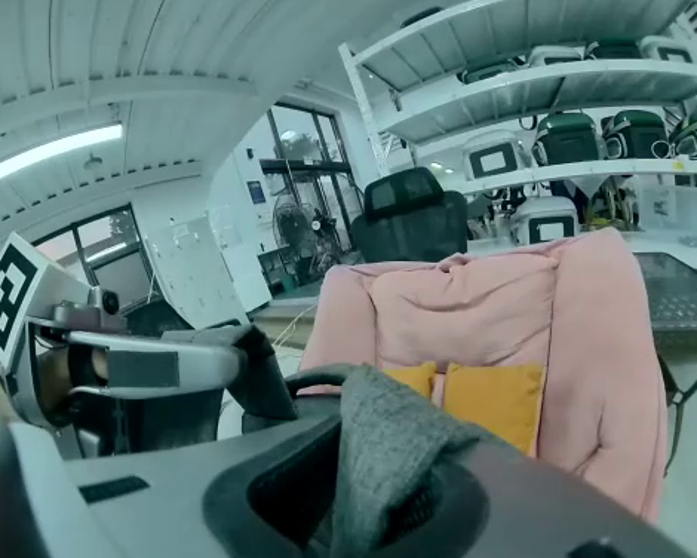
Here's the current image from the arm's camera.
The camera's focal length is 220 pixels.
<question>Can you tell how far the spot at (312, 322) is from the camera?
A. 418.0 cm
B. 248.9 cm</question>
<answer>B</answer>
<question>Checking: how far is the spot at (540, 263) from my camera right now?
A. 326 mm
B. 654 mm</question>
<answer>A</answer>
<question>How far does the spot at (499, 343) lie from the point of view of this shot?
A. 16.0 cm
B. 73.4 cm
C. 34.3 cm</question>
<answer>C</answer>
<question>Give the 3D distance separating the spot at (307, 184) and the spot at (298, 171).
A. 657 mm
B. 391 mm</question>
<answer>B</answer>
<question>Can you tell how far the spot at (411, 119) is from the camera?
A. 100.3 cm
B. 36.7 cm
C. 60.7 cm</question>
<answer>A</answer>
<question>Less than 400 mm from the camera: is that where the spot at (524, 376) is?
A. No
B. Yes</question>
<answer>B</answer>
